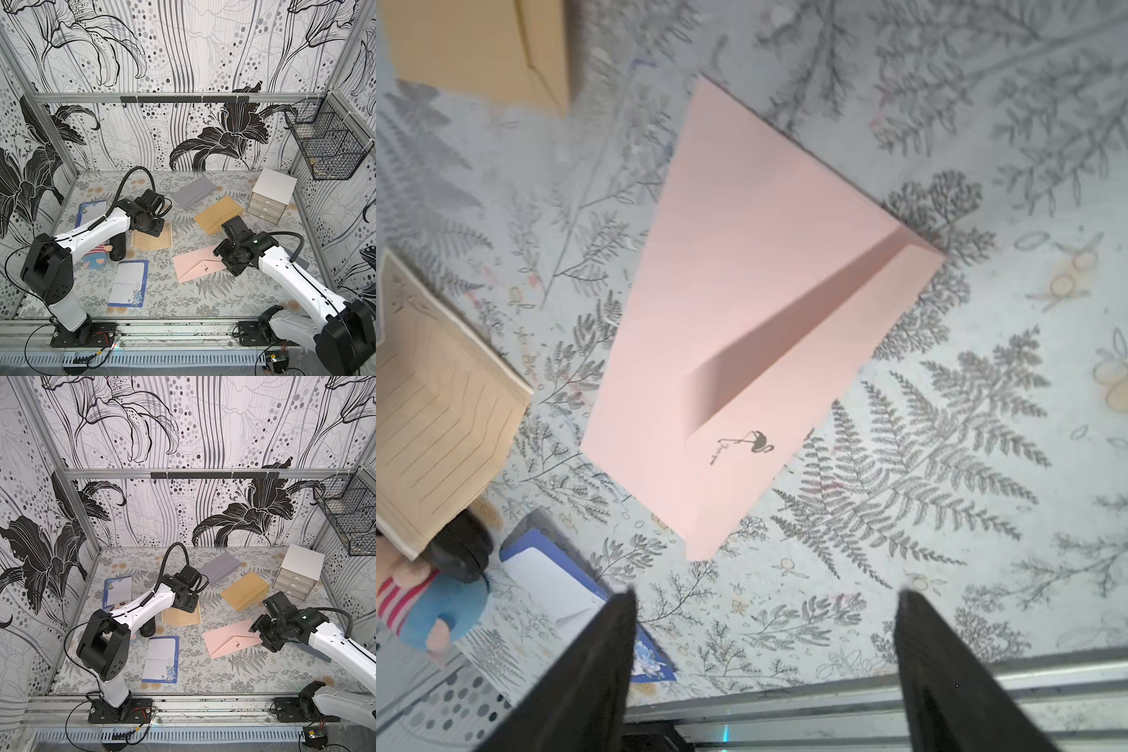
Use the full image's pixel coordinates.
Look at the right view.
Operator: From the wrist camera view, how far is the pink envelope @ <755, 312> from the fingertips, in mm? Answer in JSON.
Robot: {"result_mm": 120}
